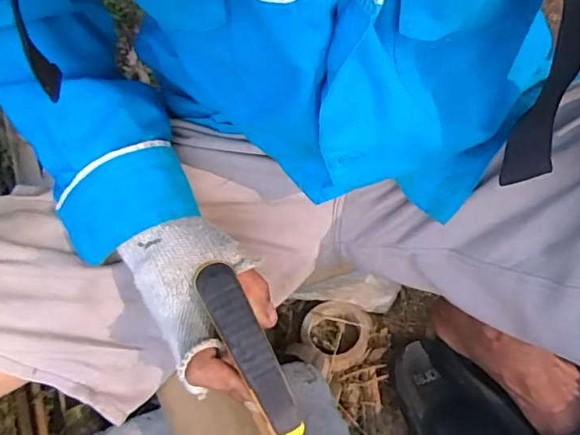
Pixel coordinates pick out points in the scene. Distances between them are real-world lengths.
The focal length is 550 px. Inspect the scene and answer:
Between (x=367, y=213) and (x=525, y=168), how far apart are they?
0.14 metres

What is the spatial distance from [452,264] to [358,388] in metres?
0.24

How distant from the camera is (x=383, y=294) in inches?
25.36

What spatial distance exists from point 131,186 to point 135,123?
0.05 m

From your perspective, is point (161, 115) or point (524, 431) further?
point (524, 431)

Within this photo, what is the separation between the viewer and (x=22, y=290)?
409 millimetres

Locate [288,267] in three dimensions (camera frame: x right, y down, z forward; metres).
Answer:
(-0.001, 0.044, 0.486)

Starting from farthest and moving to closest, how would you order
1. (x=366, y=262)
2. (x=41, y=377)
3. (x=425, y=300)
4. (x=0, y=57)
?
(x=425, y=300)
(x=366, y=262)
(x=41, y=377)
(x=0, y=57)

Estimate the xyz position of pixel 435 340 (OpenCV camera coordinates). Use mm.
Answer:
(175, 149, 665)

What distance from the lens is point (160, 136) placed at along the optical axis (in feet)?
1.35

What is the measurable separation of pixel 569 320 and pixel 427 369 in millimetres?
276

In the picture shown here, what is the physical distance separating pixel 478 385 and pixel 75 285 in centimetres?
43.5

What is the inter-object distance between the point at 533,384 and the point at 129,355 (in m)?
0.40

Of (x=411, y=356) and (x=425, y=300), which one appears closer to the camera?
(x=411, y=356)

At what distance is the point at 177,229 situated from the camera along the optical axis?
1.248 feet

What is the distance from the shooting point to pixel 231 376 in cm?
34.9

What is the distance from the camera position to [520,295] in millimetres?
418

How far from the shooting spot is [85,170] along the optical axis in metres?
0.39

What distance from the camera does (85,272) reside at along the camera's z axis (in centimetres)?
42.8

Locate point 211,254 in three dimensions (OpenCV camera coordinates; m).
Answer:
(-0.054, 0.026, 0.380)

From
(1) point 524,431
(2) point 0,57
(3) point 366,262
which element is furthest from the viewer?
(1) point 524,431

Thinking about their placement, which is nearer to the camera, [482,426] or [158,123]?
[158,123]

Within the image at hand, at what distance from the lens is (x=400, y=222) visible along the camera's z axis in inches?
18.39
